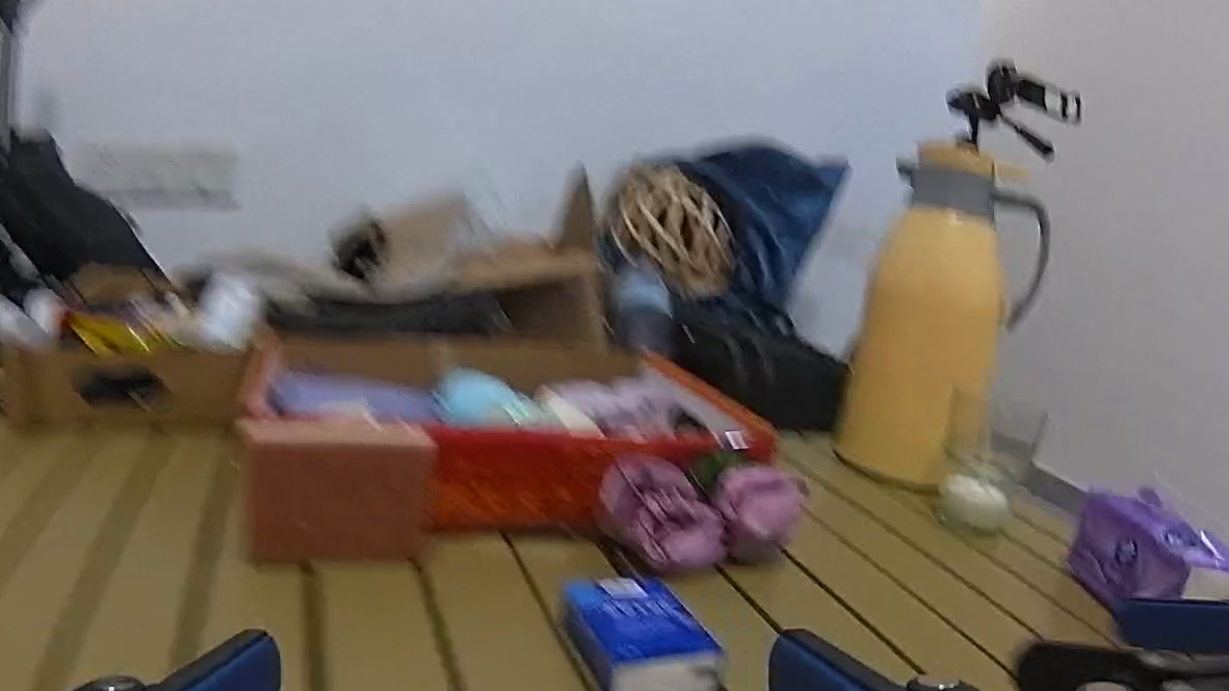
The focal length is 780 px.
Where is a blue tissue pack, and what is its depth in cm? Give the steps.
Position in the image: (643, 645)
Endpoints: (573, 643), (710, 635)
Span in the image = √((710 − 573)² + (643 − 635)²) = 137 px
Physical span ≈ 6.2 cm
Distance = focal length × physical span ÷ span in the image = 780 × 6.2 ÷ 137 = 35.3 cm
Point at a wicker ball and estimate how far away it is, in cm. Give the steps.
Position in the image: (665, 219)
Endpoints: (618, 187), (731, 269)
Span in the image = √((731 − 618)² + (269 − 187)²) = 140 px
Physical span ≈ 20.9 cm
Distance = focal length × physical span ÷ span in the image = 780 × 20.9 ÷ 140 = 116.4 cm
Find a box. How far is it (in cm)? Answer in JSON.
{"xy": [492, 477], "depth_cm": 43.6}
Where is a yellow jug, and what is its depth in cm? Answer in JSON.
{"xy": [932, 326], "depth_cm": 59.1}
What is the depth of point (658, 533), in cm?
42.3
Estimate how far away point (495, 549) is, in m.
0.443
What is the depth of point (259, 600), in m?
0.357
